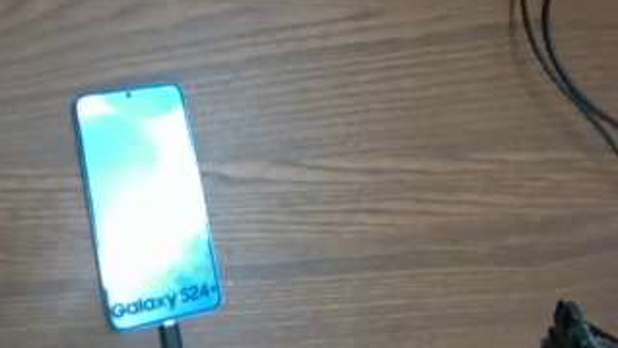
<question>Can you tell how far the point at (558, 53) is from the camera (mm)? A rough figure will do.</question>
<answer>571 mm</answer>
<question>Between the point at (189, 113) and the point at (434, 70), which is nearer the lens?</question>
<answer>the point at (189, 113)</answer>
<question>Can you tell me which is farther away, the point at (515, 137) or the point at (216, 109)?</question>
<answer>the point at (515, 137)</answer>
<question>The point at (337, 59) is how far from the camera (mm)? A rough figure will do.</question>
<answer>492 mm</answer>
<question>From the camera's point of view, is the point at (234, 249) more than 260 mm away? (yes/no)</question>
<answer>yes</answer>
